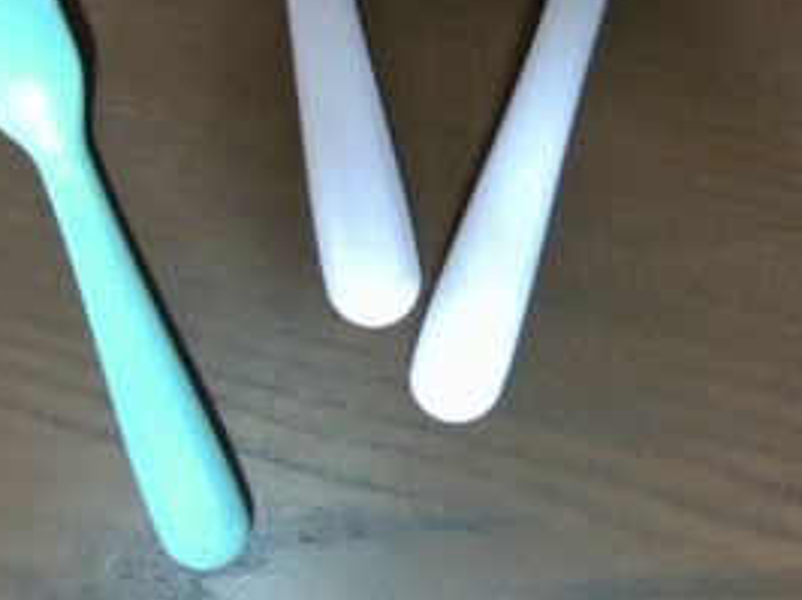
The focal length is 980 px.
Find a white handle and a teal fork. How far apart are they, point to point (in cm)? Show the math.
White handle: pixel (474, 318), depth ~ 22.6 cm
Teal fork: pixel (13, 40), depth ~ 21.1 cm
Offset in the image plane ~ 11.7 cm
Depth offset = 22.6 - 21.1 = 1.5 cm
Total distance = sqrt(offset in the image plane**2 + depth offset**2) = sqrt(11.7**2 + 1.5**2) = 11.8 cm
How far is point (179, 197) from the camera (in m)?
0.23
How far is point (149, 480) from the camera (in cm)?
23.1
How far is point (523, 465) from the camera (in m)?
0.24
